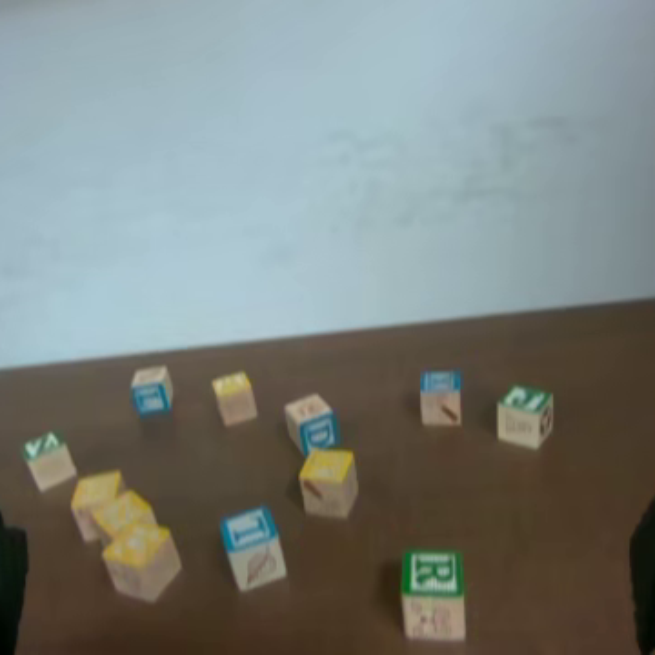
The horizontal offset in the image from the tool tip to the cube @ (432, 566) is 6.8 cm to the right.
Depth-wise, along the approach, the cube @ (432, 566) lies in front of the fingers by 15.3 cm.
